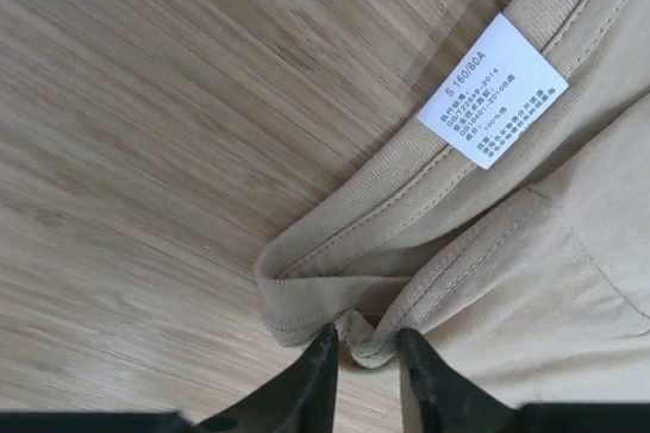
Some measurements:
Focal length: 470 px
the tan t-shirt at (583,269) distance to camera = 17 cm
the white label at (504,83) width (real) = 3 cm
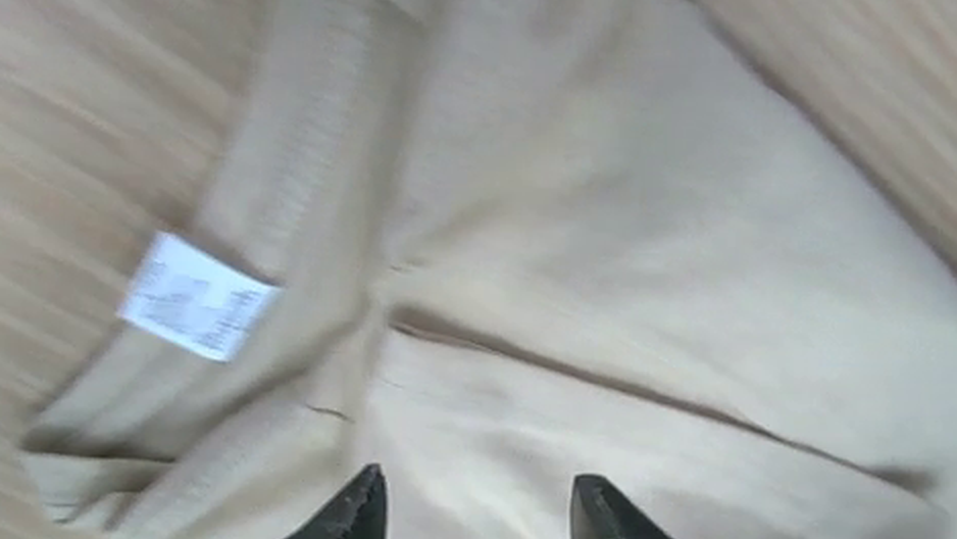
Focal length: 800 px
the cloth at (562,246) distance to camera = 20 cm
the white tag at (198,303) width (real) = 3 cm
